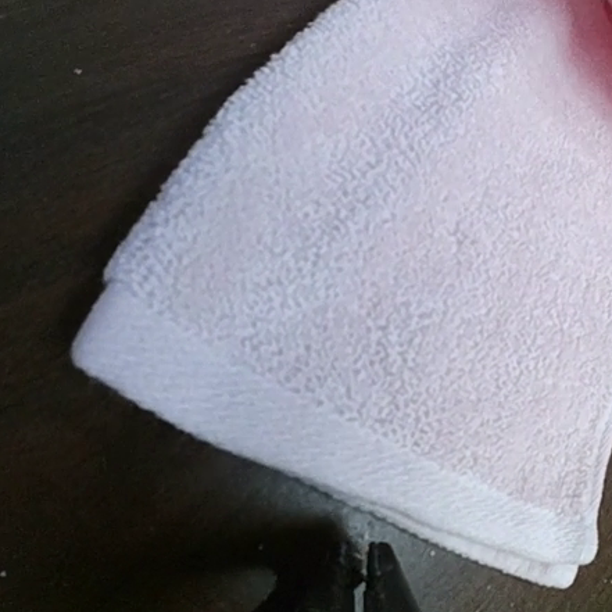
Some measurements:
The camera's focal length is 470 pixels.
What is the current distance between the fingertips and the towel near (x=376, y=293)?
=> The straight-line distance between the gripper tips and the towel near (x=376, y=293) is 0.060 meters.
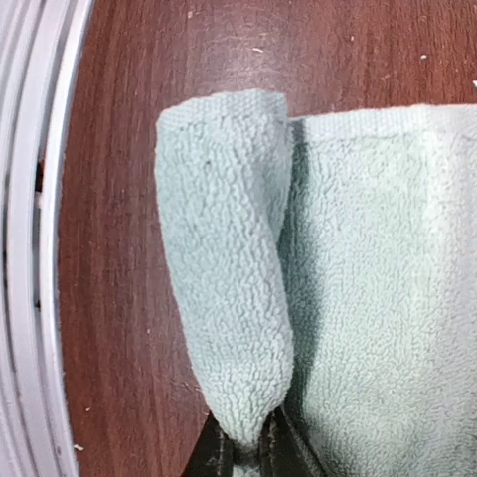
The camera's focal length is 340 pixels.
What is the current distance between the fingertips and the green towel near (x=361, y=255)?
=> The straight-line distance between the gripper tips and the green towel near (x=361, y=255) is 0.058 meters.
